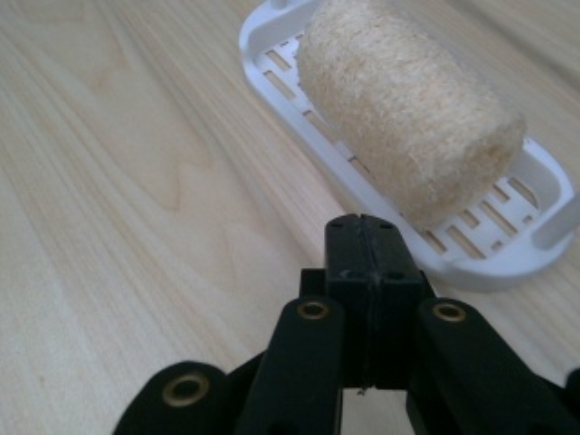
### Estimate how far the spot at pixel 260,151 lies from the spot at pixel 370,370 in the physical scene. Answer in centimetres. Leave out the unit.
11.6

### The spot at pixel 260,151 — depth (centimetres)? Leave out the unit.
17.1

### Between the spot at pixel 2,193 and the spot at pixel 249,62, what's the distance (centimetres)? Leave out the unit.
11.9

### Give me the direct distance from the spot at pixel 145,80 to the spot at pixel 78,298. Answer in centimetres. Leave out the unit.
10.6

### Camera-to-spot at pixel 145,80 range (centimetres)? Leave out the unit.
19.5

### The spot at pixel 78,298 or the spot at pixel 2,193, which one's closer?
spot at pixel 78,298

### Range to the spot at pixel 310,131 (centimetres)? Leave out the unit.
16.9

